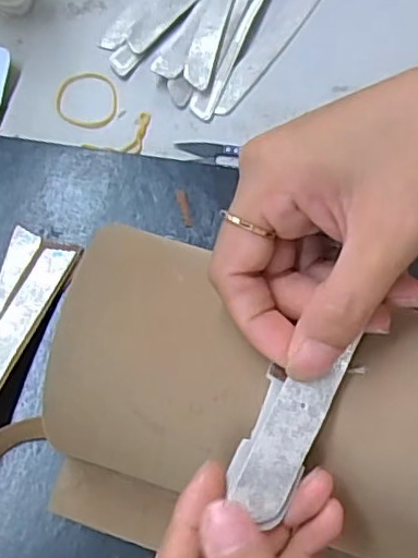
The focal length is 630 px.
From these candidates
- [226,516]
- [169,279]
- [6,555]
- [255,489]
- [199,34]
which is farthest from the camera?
[199,34]

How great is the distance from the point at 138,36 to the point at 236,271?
30.1cm

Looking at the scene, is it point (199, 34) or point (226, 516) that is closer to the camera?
point (226, 516)

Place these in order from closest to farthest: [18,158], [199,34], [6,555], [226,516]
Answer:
[226,516], [6,555], [18,158], [199,34]

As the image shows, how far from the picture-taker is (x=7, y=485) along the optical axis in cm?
33.7

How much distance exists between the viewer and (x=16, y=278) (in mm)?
370

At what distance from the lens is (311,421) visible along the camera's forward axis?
0.219 m

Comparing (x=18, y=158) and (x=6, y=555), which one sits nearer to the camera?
(x=6, y=555)

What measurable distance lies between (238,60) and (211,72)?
0.079 ft

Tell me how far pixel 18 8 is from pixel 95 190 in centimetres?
17.0

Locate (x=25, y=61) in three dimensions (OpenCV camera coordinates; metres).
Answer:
(-0.130, -0.153, 0.455)

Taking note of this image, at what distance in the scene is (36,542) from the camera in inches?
12.85

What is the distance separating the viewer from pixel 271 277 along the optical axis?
0.229m

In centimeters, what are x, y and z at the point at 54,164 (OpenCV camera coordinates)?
(-9.8, -7.2, 40.3)

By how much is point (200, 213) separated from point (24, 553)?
0.220m

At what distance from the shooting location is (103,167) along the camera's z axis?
40.5 centimetres

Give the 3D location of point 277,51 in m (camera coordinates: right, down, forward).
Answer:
(0.048, -0.160, 0.464)

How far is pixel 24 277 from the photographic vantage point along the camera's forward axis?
37.0cm

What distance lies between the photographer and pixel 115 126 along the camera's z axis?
0.444 meters

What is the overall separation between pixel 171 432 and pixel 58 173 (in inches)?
8.55

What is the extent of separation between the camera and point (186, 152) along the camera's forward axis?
17.15 inches

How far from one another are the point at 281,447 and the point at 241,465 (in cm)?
1.5

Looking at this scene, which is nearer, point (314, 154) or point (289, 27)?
point (314, 154)
